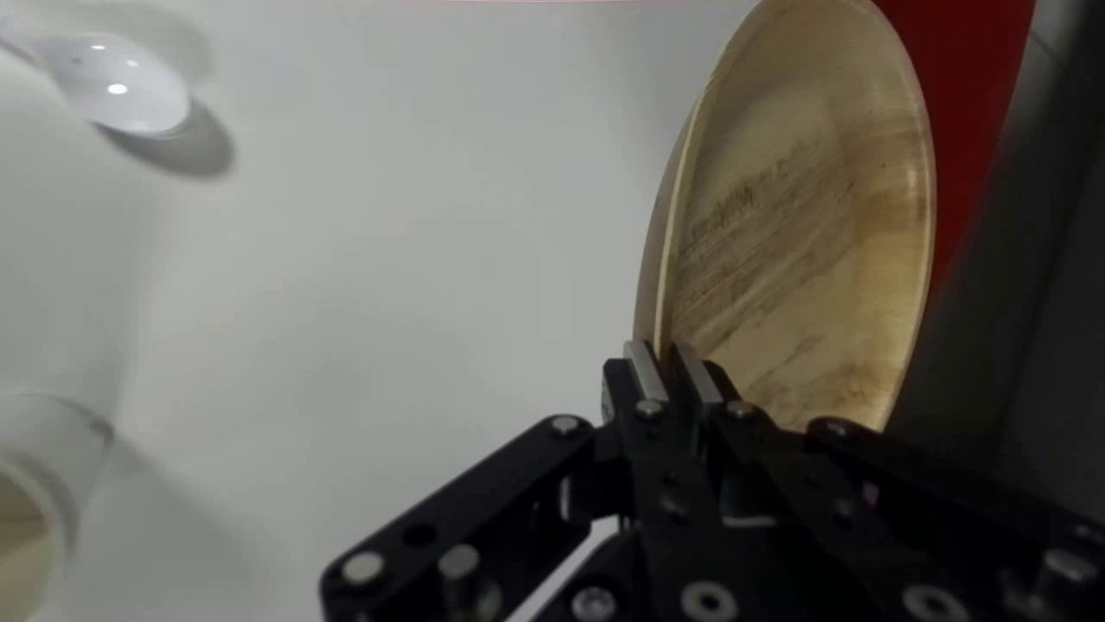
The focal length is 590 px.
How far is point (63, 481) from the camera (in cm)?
21.6
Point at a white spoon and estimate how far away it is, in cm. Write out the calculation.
Position in the image: (121, 85)
Opposite edges: (77, 110), (101, 34)
Size in pixels = sqrt((101 - 77)^2 + (110 - 34)^2) = 80 px
Real size ≈ 3.4 cm
Depth = focal length * real size / size in pixels = 590 * 3.4 / 80 = 25.1 cm
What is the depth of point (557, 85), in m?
0.341
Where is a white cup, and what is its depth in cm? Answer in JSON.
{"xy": [55, 439], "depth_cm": 23.4}
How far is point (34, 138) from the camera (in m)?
0.257
